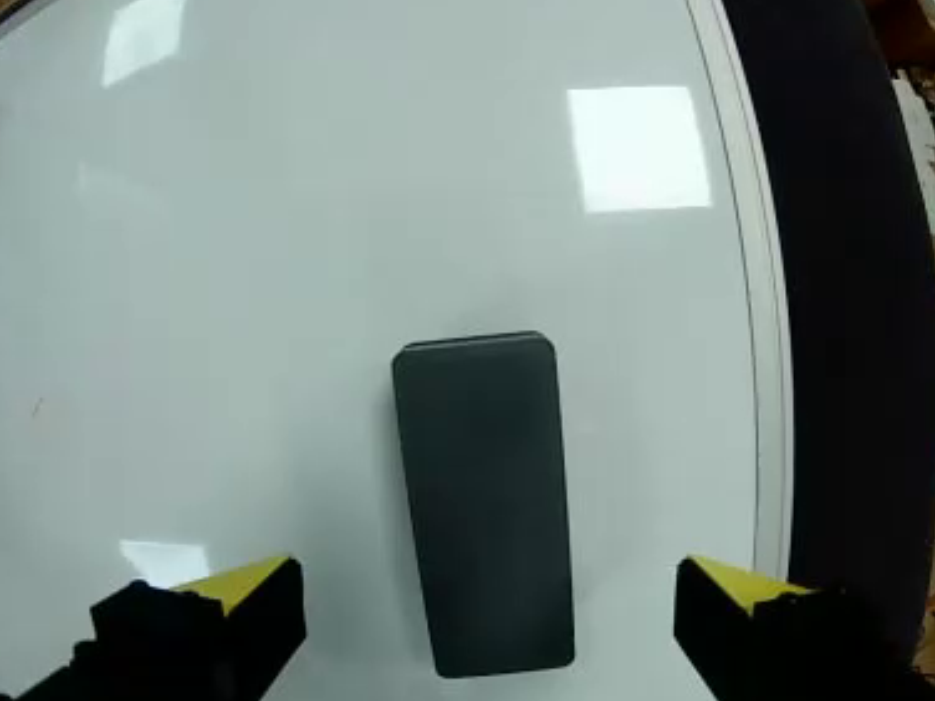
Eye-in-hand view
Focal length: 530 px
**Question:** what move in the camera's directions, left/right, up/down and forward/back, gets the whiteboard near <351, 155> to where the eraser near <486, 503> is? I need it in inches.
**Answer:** Right 2.0 inches, down 4.7 inches, back 1.3 inches.

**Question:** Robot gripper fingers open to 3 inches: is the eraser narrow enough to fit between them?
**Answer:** Yes.

